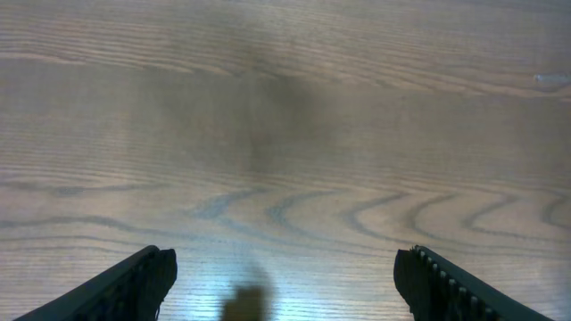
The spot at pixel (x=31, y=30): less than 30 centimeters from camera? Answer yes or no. No
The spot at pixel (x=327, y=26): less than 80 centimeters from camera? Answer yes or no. Yes
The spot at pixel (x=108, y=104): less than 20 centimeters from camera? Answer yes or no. No
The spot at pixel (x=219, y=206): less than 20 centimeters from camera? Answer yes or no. No
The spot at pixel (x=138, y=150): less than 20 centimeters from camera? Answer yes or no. No
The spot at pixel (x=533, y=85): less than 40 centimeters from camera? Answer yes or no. No
